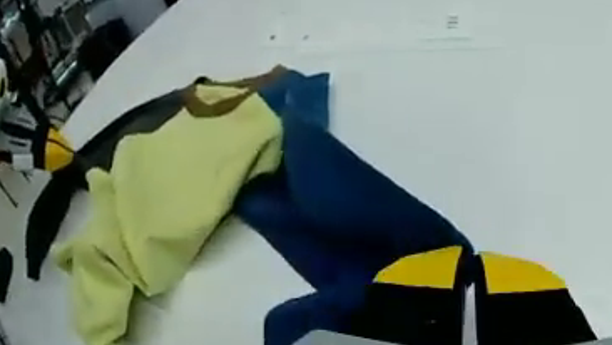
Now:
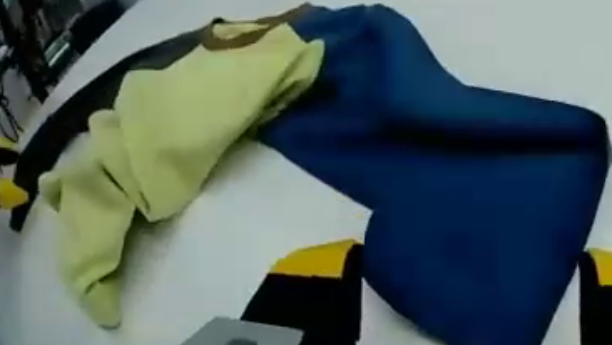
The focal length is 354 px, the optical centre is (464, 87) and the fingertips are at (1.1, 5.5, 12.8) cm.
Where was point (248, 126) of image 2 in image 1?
[229, 206]
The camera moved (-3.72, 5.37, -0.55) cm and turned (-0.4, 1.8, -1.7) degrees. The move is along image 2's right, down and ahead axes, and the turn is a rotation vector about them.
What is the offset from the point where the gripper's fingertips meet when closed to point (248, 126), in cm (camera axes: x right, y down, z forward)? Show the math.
Match in image 1: (229, 206)
Lens distortion: too large to triangulate
Estimated depth ~ 18.5 cm
Right of the camera ~ -13.1 cm
Down from the camera ~ 2.3 cm
From the fingertips = (right, down, depth) - fingertips = (-13.1, 2.3, 18.5) - (1.1, 5.5, 12.8) = (-14.2, -3.2, 5.7) cm
Is that point where the fingertips would close? no
